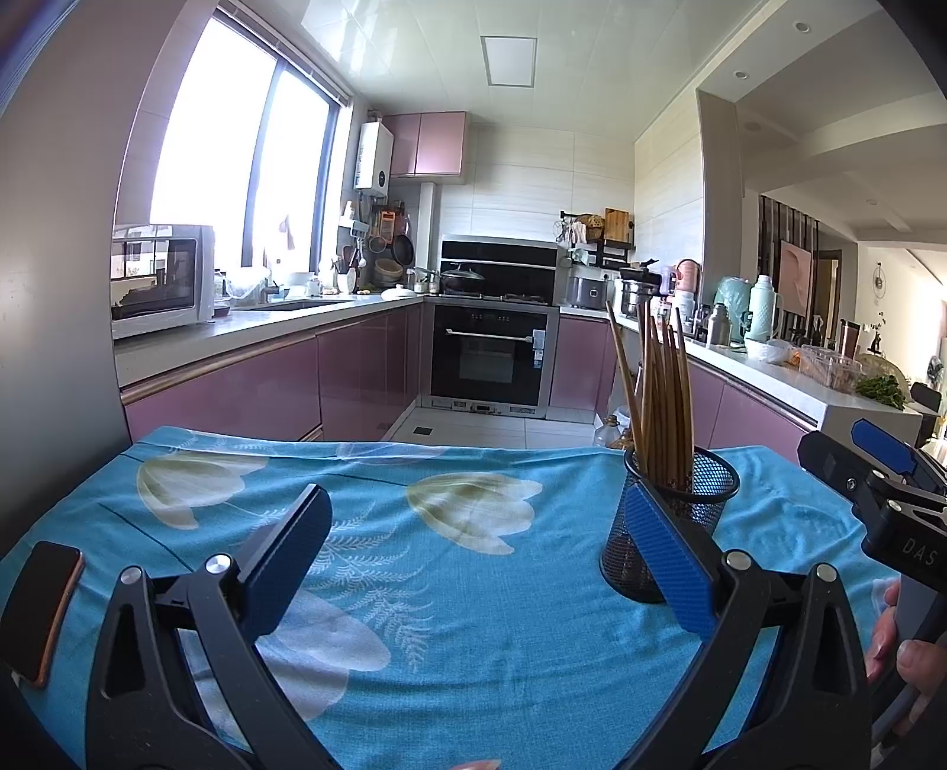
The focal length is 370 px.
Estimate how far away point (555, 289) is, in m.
2.613
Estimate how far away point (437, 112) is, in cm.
219.9
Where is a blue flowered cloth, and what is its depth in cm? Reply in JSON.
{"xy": [451, 626], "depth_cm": 18.0}
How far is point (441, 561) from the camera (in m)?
0.238
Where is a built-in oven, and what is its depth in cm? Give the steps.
Location: (488, 356)
Opposite edges: (482, 412), (492, 301)
Span in pixels = sqrt((492 - 482)**2 + (412 - 301)**2) = 111 px
True span ~ 75.0 cm
Depth = focal length * true span / span in pixels = 370 * 75.0 / 111 = 250.0 cm
